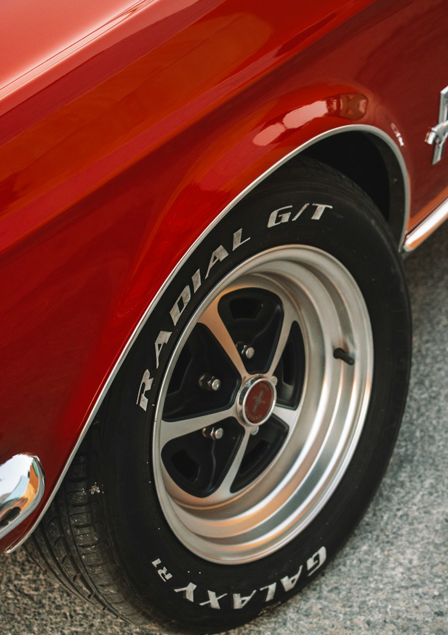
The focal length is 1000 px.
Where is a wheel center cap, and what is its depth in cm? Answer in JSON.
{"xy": [257, 400], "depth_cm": 115.7}
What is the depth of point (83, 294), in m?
0.887
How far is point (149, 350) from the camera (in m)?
0.958
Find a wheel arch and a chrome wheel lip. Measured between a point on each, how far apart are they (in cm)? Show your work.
Wheel arch: pixel (329, 155), depth: about 118.6 cm
Chrome wheel lip: pixel (300, 448), depth: about 125.7 cm
Offset in the image plane: about 35.9 cm
Depth offset = 125.7 - 118.6 = 7.1 cm
Total distance = sqrt(offset in the image plane^2 + depth offset^2) = sqrt(35.9^2 + 7.1^2) = 36.6 cm
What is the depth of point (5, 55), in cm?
83.9
